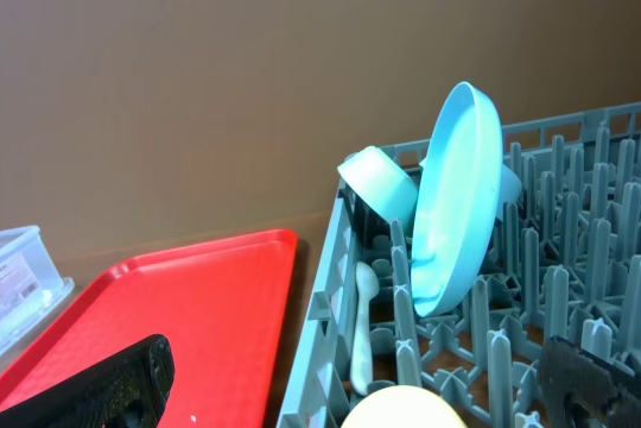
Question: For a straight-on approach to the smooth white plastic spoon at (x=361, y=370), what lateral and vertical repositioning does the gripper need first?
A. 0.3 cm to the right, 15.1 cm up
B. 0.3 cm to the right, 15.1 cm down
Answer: B

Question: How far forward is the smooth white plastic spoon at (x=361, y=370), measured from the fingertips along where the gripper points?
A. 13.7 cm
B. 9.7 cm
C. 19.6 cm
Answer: A

